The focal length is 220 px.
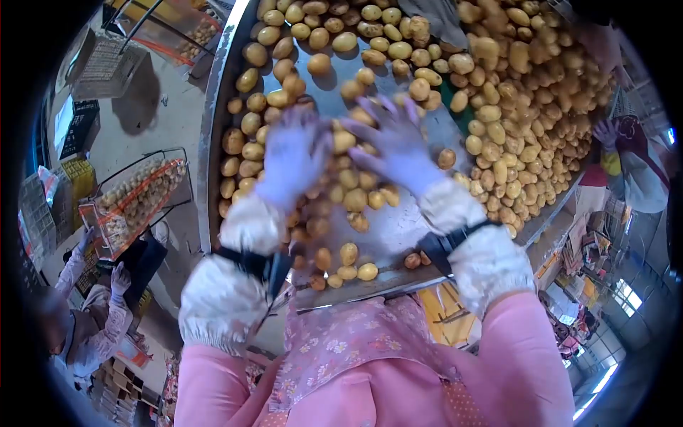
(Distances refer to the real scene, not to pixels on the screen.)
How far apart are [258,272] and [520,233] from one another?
0.701m

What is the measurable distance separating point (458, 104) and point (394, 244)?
35.1 centimetres

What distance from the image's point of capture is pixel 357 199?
41.5 centimetres

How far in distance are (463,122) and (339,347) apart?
19.12 inches

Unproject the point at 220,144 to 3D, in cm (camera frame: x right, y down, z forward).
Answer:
(-23.5, -14.6, 32.2)

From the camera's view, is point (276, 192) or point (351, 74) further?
point (351, 74)

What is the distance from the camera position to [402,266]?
561mm

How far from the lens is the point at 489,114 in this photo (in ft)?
1.085

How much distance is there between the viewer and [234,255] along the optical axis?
9.93 inches

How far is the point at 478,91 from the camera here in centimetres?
33.0

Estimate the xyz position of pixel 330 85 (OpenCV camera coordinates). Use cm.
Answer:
(-3.8, -25.3, 33.5)

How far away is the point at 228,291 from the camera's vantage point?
0.739 ft

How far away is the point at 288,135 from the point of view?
0.294 m

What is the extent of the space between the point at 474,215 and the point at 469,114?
262 millimetres

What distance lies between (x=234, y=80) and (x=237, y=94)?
0.039 metres

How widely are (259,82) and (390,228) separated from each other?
1.368ft

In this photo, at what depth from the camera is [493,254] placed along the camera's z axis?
0.837ft

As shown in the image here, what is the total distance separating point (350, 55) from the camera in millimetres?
308

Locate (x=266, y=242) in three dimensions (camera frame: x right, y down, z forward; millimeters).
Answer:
(-112, 21, 275)
